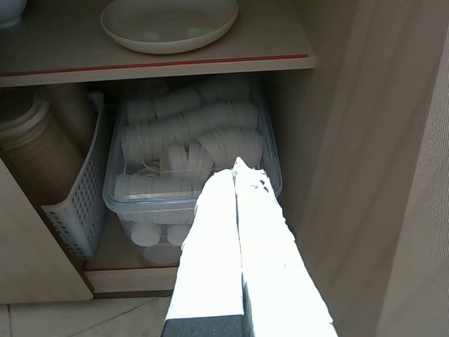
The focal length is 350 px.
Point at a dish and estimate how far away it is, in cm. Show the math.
Position in the image: (154, 26)
Edge pixels: (102, 26), (230, 26)
Apparent span = 230 − 102 = 128 px
Real span ≈ 18.8 cm
Distance = focal length × real span ÷ apparent span = 350 × 18.8 ÷ 128 = 51.4 cm
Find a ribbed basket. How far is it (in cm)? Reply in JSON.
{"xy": [77, 214], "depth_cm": 67.1}
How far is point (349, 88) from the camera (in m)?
0.36
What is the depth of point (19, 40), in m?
0.53
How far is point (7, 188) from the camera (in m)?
0.47
